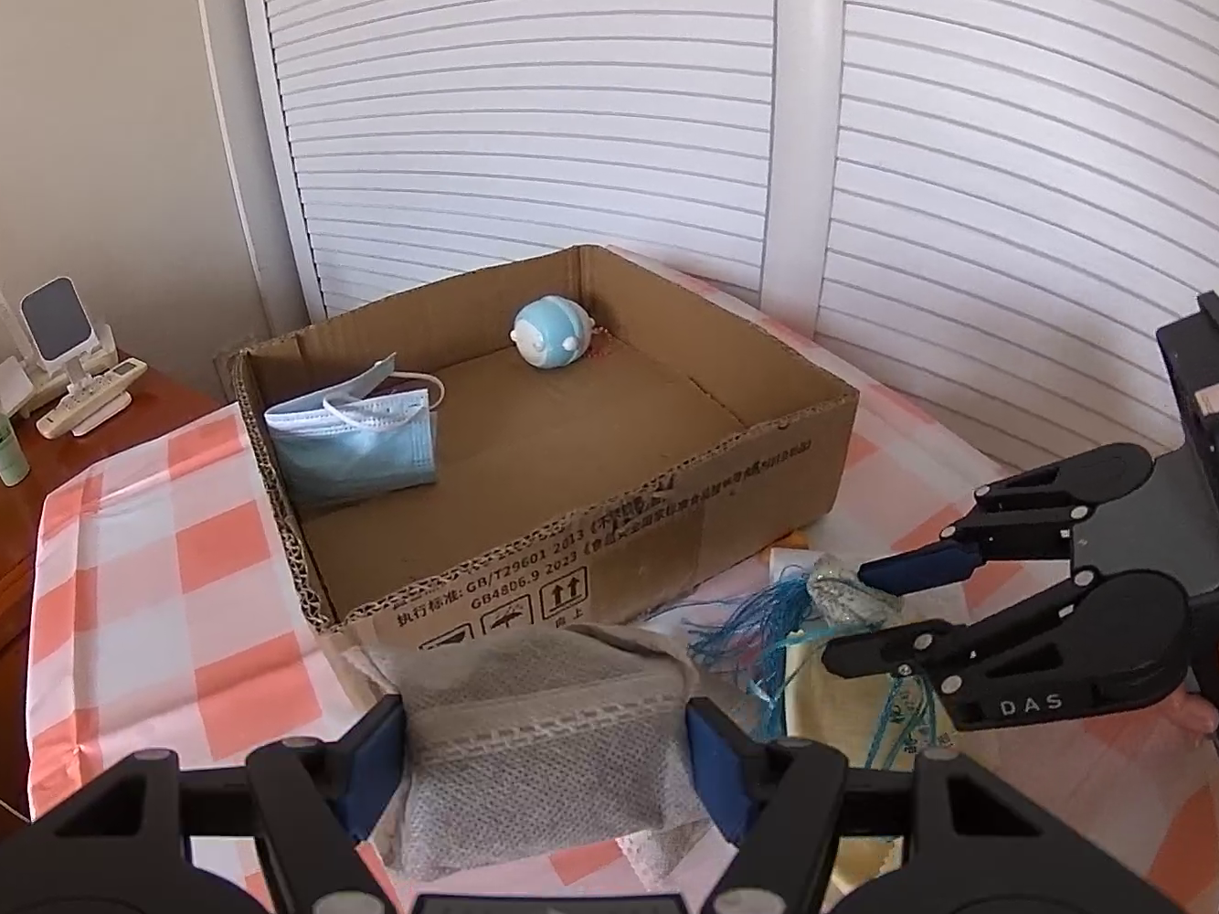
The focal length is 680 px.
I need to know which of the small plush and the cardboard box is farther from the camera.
small plush
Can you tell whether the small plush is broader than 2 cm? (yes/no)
Yes
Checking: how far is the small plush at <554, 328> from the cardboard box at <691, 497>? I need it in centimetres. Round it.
19
